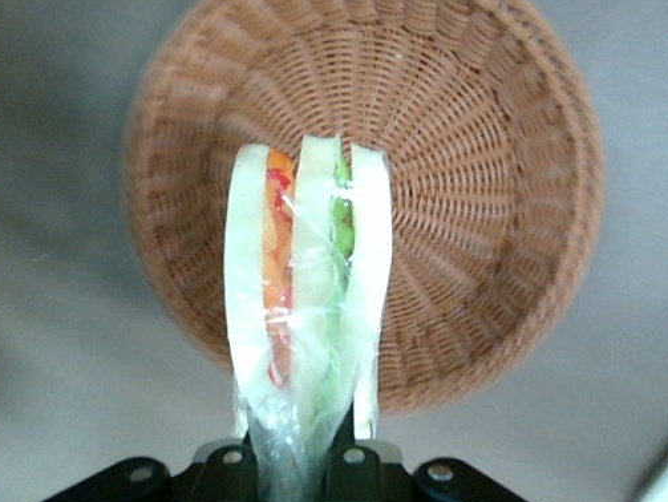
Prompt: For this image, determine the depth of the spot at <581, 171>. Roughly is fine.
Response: The camera is 29 cm from the spot at <581, 171>.

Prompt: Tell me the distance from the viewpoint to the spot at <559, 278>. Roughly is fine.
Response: Depth: 31 cm.

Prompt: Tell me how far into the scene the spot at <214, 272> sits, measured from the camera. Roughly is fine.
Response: Approximately 38 cm.

